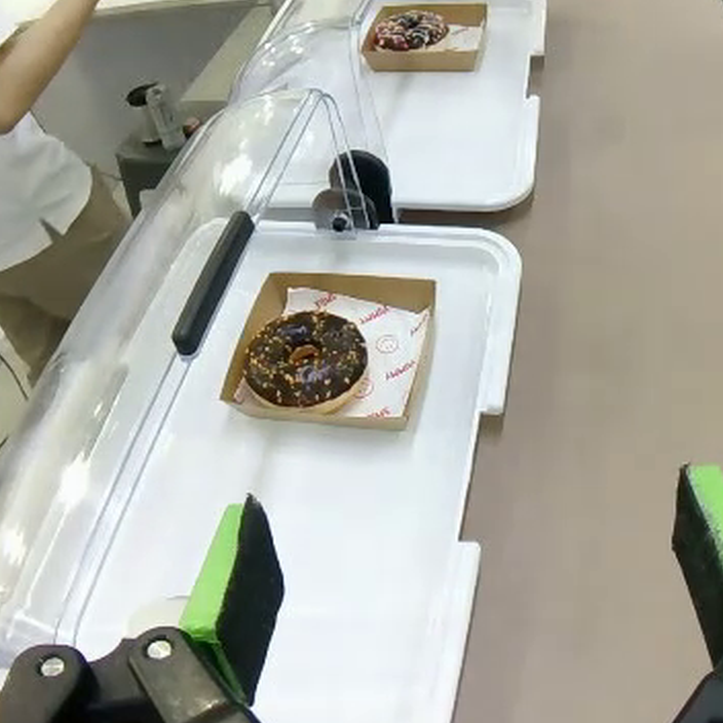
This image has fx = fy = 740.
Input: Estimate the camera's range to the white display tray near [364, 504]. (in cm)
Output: roughly 48.0 cm
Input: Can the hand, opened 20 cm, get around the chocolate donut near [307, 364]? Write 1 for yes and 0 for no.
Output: 1
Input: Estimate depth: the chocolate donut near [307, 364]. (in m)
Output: roughly 0.545 m
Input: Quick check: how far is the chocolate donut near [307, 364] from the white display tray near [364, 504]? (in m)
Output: roughly 0.118 m
